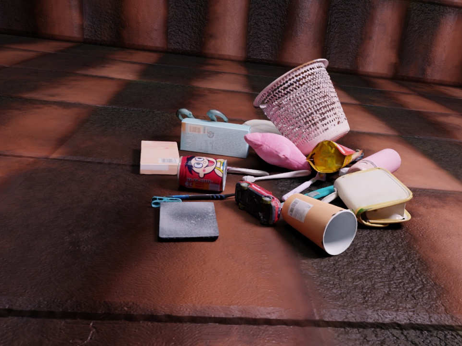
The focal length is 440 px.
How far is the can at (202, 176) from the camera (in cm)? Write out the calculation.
Edge pixels: (177, 173), (226, 173)
Real size parallel to the image plane ≈ 10.0 cm
Size in pixels = 226 − 177 = 49 px
Depth = focal length × real size / size in pixels = 440 × 10.0 / 49 = 89.8 cm
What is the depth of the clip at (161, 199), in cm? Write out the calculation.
Edge pixels: (151, 201), (181, 201)
Real size parallel to the image plane ≈ 5.6 cm
Size in pixels = 181 − 151 = 30 px
Depth = focal length × real size / size in pixels = 440 × 5.6 / 30 = 82.1 cm
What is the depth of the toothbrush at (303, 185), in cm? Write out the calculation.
Edge pixels: (281, 197), (325, 174)
Real size parallel to the image plane ≈ 10.9 cm
Size in pixels = √((325 − 281)² + (197 − 174)²) = 50 px
Depth = focal length × real size / size in pixels = 440 × 10.9 / 50 = 95.9 cm
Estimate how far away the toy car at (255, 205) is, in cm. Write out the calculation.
Edge pixels: (235, 185), (279, 217)
Real size parallel to the image plane ≈ 10.1 cm
Size in pixels = √((279 − 235)² + (217 − 185)²) = 54 px
Depth = focal length × real size / size in pixels = 440 × 10.1 / 54 = 82.3 cm
